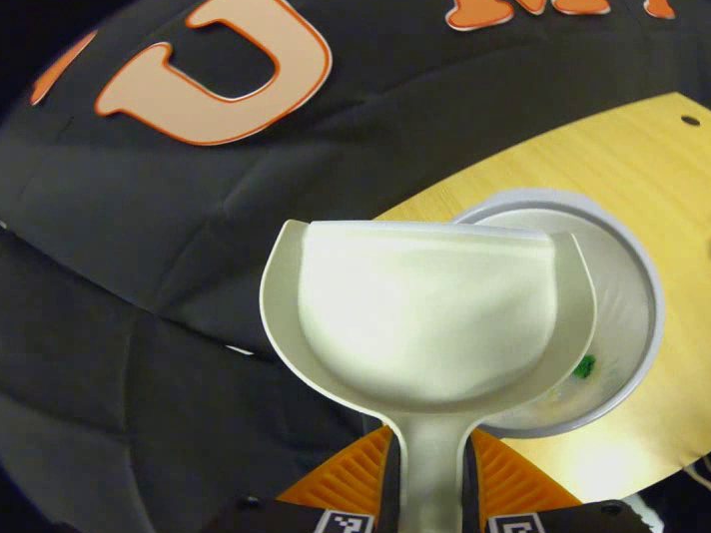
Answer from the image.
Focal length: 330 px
(1) how far point (516,235) from point (362,509)
(Unit: inches)
Solution: 6.4 inches
(2) How far back from the lens is point (516,235) in inches?
Solution: 6.3 inches
(3) If you stretched a string from point (381,344) straight to point (578,355), how long would it be in inches?
Solution: 3.8 inches
(4) Compared with point (234,111), is point (362,509) farther from the camera?
Solution: no
